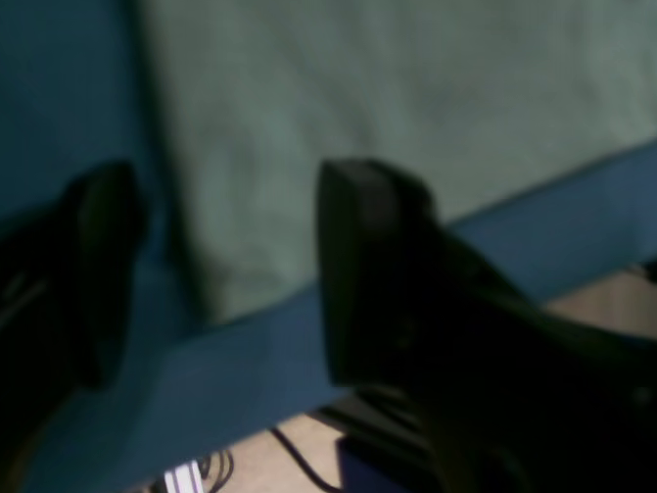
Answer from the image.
Input: which is deeper point [244, 463] or point [300, 208]
Output: Point [244, 463]
Input: which is deeper point [182, 441] or point [251, 483]
Output: Point [251, 483]
Input: which is deeper point [576, 142] or point [155, 432]
Output: Point [576, 142]
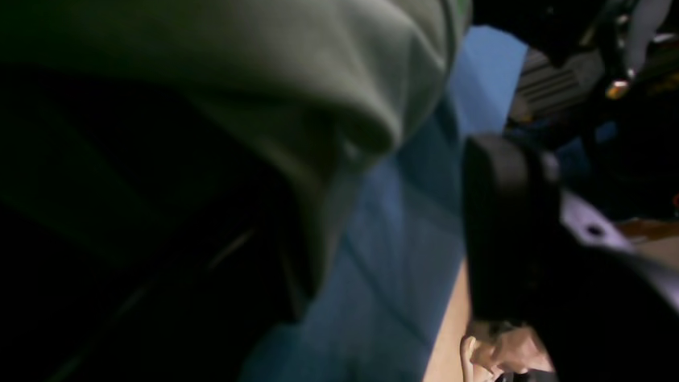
Input: which is deeper point [432, 238] or point [354, 379]
Output: Point [432, 238]
Input: which is deeper point [296, 349] or point [412, 203]
Output: Point [412, 203]
Input: which is deeper point [329, 282] or point [426, 189]
Output: Point [426, 189]
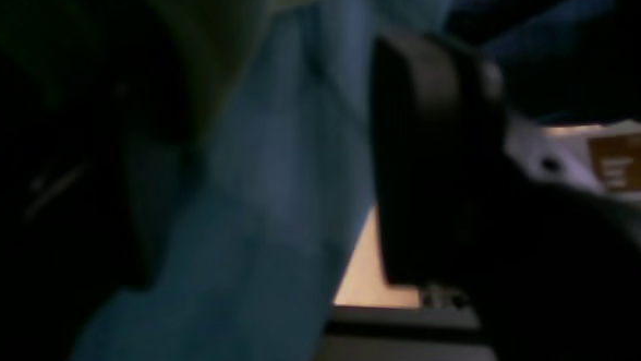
Input: which is deeper point [293, 71] or point [446, 355]
Output: Point [446, 355]
Input: which is deeper point [264, 134] or point [334, 211]
Output: Point [334, 211]
Input: which is deeper point [288, 55] or point [140, 355]
Output: Point [288, 55]
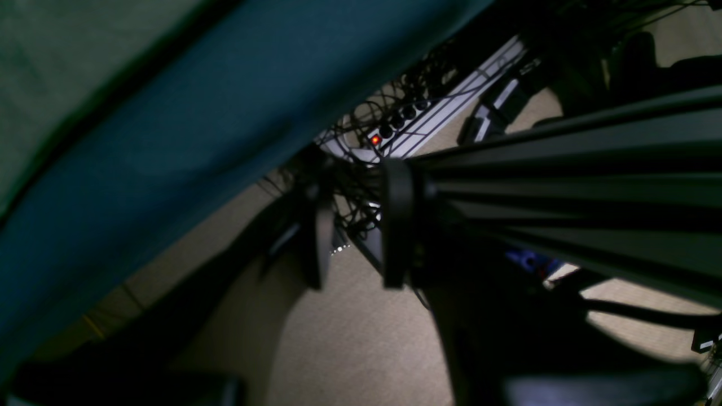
Input: which is deeper point [332, 152] or point [512, 228]
Output: Point [332, 152]
